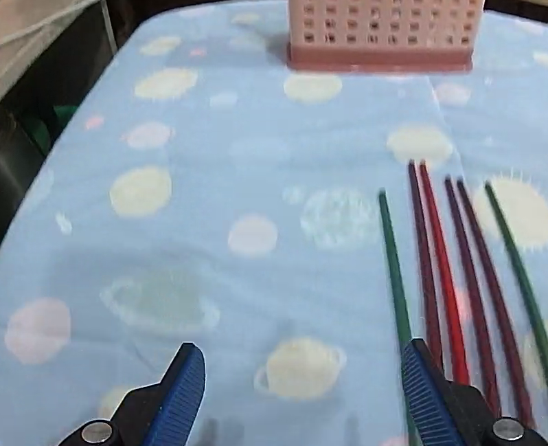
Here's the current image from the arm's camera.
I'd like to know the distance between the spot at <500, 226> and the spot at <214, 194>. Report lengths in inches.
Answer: 7.5 inches
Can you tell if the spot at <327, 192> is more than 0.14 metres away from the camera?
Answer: yes
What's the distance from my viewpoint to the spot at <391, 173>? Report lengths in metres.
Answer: 0.283 metres
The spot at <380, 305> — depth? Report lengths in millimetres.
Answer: 221 millimetres
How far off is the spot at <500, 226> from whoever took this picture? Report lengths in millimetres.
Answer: 247 millimetres
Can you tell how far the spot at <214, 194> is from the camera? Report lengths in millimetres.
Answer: 280 millimetres
